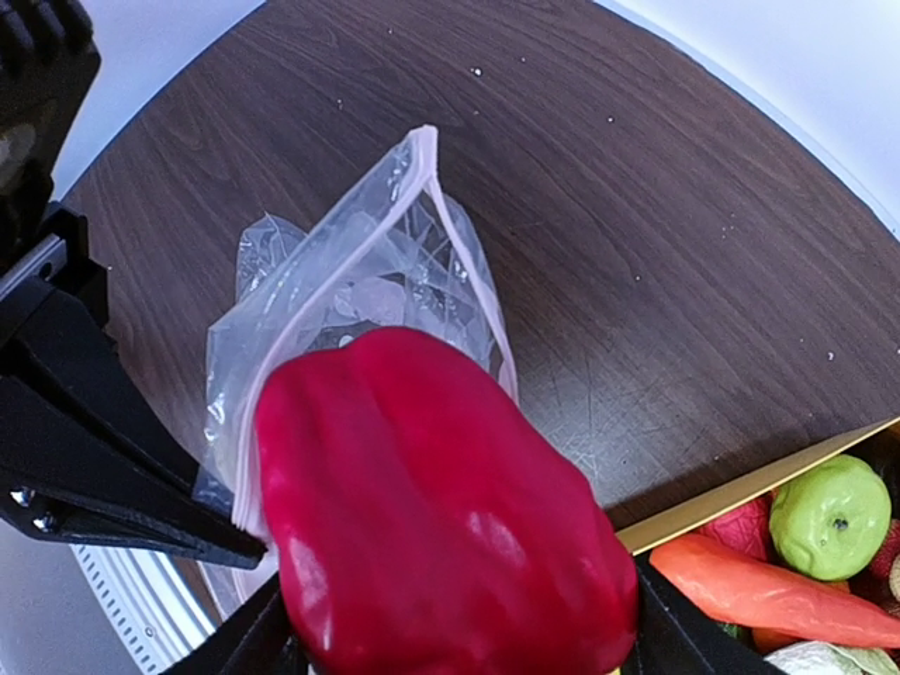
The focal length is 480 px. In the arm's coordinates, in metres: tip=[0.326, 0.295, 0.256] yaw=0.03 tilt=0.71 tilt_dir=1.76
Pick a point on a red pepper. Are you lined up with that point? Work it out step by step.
Red pepper: at (445, 542)
Spot straight below the gripper: (464, 589)
Offset right in the picture ≈ -0.001 m
Offset up in the picture ≈ 0.014 m
Picture right, in the arm's axes = (cos(yaw), sin(yaw)) = (cos(0.03), sin(0.03)) = (1.000, 0.030)
Picture up, in the arm's axes = (-sin(yaw), cos(yaw)) = (-0.030, 1.000)
Move = offset right * picture right + offset up * picture up = -0.001 * (1.000, 0.030) + 0.014 * (-0.030, 1.000) = (-0.001, 0.014) m
Goal = tip + move = (0.326, 0.295) + (-0.001, 0.014) = (0.325, 0.309) m
Length of the move = sqrt((-0.001)^2 + 0.014^2) = 0.014 m
Lined up (within 0.02 m)? 0.014 < 0.02, so yes
